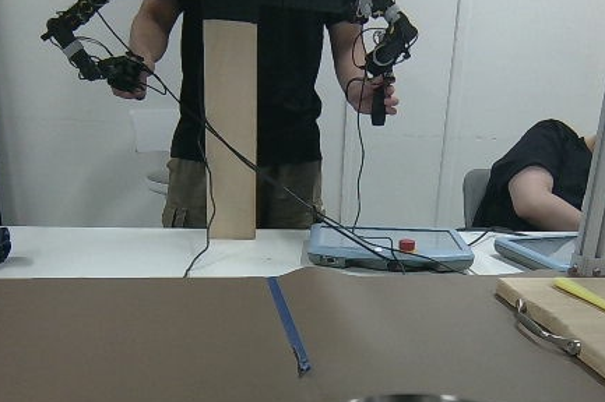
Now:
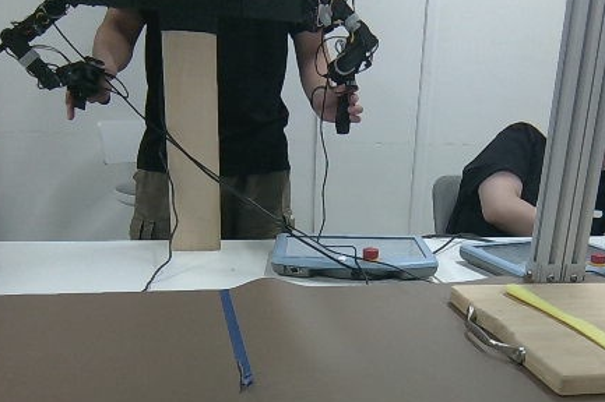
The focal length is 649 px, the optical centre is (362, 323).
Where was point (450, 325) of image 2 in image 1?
[499, 317]
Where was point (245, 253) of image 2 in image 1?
[279, 242]
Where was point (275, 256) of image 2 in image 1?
[312, 245]
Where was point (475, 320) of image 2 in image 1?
[526, 312]
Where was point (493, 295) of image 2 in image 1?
[542, 287]
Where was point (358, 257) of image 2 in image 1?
[394, 249]
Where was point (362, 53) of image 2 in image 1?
[401, 45]
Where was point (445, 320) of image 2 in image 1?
[493, 311]
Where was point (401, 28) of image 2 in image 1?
[434, 21]
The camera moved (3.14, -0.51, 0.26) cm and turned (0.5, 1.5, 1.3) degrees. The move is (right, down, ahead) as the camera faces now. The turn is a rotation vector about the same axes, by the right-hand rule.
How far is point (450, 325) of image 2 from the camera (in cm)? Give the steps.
Match in image 1: (499, 317)
Lens distortion: small
Corrected for the turn = (499, 317) rotated by (-0.5, -1.5, -1.3) degrees = (481, 320)
Parallax in x = 481 - 450 = 31 px
Pixels from centre = 481 - 362 = 119 px
Depth = (focal length * move right - pixels from centre * move ahead) / parallax = (649 * 3.14 - 119 * 0.26) / 31 = (2037.86 - 30.94) / 31 = 2006.92 / 31 = 64.7 cm
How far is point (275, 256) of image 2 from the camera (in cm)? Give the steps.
Match in image 1: (312, 245)
Lens distortion: small
Corrected for the turn = (312, 245) rotated by (-0.5, -1.5, -1.3) degrees = (293, 252)
Parallax in x = 293 - 275 = 18 px
Pixels from centre = 293 - 362 = -69 px
Depth = (focal length * move right - pixels from centre * move ahead) / parallax = (649 * 3.14 - (-69) * 0.26) / 18 = (2037.86 - (-17.94)) / 18 = 2055.8 / 18 = 114.2 cm
